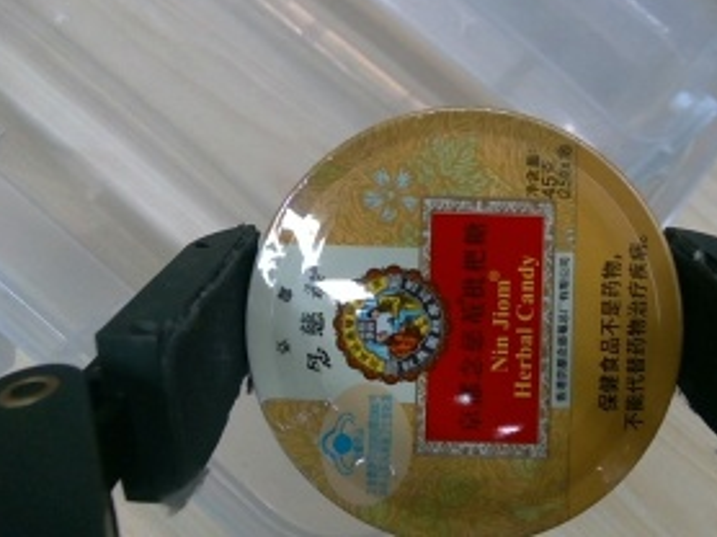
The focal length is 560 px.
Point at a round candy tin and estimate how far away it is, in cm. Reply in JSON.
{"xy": [465, 331], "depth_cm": 7.6}
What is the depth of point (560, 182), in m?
0.08
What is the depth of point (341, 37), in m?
0.27
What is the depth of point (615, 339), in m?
0.08
